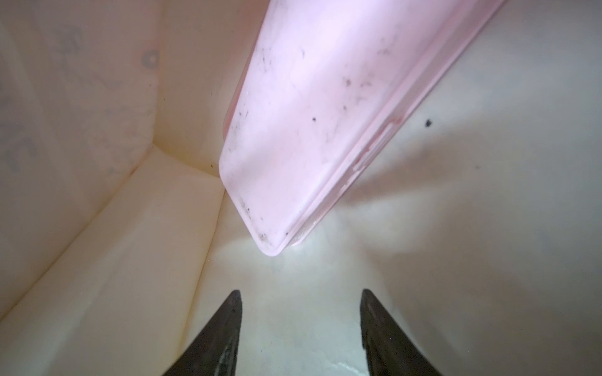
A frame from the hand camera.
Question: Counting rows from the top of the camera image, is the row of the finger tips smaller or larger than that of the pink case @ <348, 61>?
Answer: Larger.

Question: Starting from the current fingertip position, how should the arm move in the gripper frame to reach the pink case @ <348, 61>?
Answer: 2.0 cm right, 9.1 cm up, 3.7 cm forward.

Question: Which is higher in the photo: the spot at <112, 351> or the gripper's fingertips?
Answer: The gripper's fingertips.

